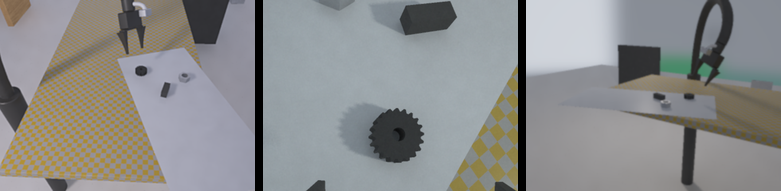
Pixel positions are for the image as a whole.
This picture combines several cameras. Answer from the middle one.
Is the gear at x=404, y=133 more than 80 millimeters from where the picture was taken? yes
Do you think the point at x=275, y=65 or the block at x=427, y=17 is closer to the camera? I'd say the point at x=275, y=65.
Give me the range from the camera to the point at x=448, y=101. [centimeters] Approximately 23.8 centimeters.
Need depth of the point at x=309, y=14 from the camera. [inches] Around 9.0 inches.
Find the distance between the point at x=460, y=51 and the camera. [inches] Roughly 10.3 inches.
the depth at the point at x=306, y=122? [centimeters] Maybe 19.5 centimeters.
